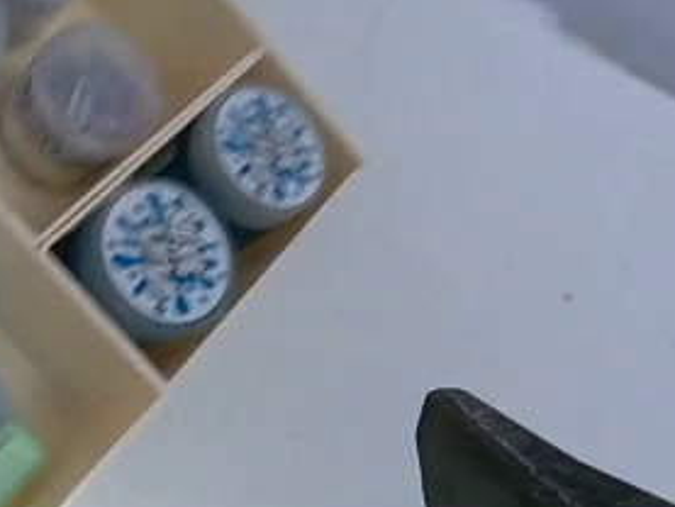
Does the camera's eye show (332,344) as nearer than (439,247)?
Yes

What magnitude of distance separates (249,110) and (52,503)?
198 mm

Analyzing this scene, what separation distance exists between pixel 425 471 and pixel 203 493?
312 millimetres

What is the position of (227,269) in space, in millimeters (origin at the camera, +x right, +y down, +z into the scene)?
(-46, 7, 398)

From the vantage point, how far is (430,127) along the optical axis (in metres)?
0.631

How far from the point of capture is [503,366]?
0.600 metres

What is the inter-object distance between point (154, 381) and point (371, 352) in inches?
7.76

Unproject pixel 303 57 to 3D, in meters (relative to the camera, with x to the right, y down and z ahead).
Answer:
(-0.021, -0.116, 0.580)

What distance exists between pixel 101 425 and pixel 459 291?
27.8cm

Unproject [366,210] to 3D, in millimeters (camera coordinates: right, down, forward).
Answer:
(16, -24, 570)

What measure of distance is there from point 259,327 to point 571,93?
364 mm

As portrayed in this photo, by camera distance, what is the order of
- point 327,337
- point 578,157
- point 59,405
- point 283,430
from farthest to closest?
point 578,157 > point 327,337 > point 283,430 > point 59,405

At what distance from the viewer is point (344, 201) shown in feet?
1.844

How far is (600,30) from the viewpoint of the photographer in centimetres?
82.1

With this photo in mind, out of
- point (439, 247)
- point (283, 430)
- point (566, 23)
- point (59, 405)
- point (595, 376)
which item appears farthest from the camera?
point (566, 23)

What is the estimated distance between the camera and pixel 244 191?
419 millimetres

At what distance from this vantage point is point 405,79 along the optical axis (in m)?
0.633

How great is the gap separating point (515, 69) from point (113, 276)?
430 millimetres

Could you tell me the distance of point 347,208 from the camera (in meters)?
0.561

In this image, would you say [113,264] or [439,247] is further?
[439,247]

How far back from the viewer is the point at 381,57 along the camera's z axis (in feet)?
2.047

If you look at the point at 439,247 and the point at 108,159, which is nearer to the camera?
the point at 108,159

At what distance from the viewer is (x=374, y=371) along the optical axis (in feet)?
1.748
